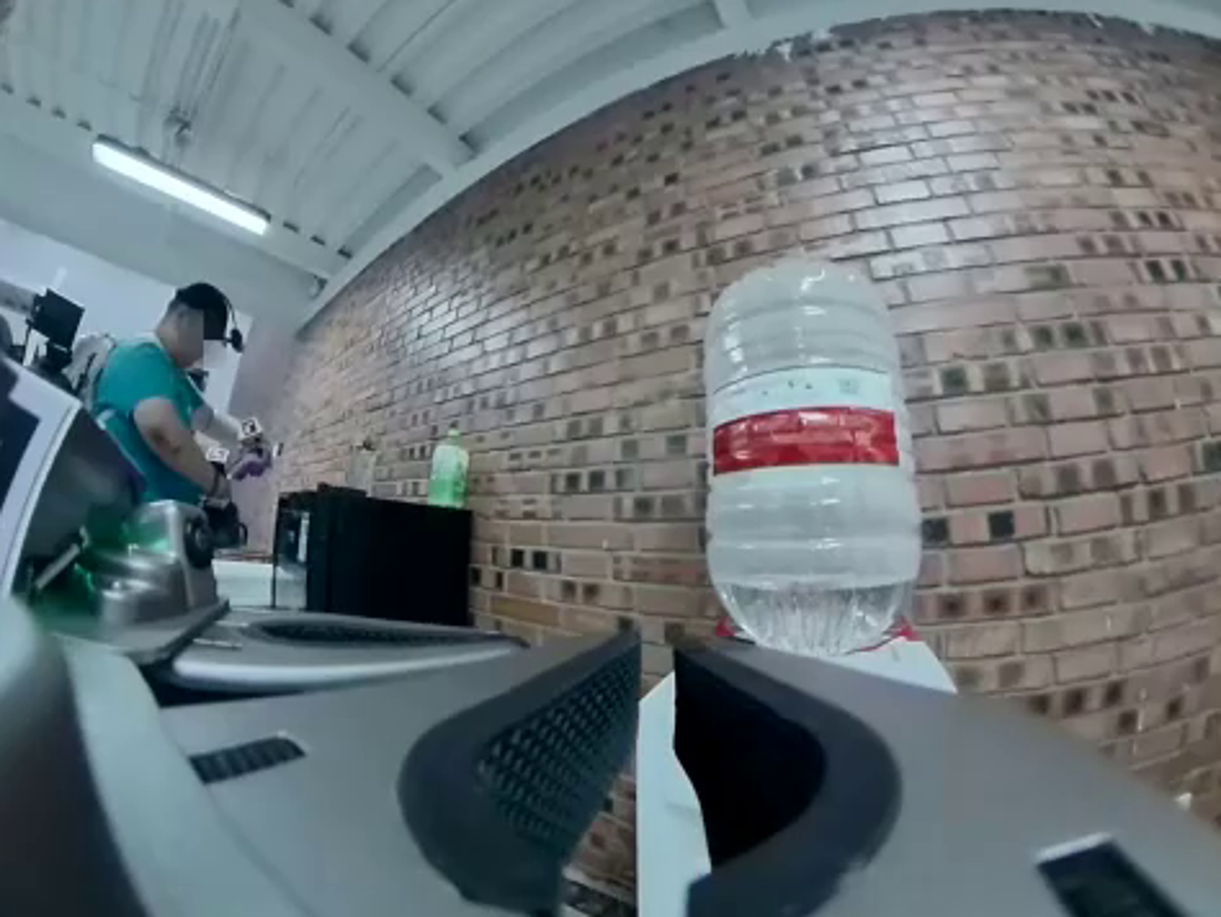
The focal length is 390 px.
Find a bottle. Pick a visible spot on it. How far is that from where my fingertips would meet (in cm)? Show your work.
Where the fingertips would meet: pixel (634, 627), depth: about 10.7 cm
Bottle: pixel (812, 513), depth: about 34.1 cm
Ahead = object depth - fingertip depth = 34.1 - 10.7 = 23.4 cm
Right of the fingertips: about 14.9 cm
Down from the fingertips: about 1.1 cm
Total distance = sqrt(ahead^2 + right^2 + down^2) = sqrt(23.4^2 + 14.9^2 + 1.1^2) = 27.8 cm
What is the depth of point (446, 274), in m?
1.306
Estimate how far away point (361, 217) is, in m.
1.951
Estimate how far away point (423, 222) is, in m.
1.557
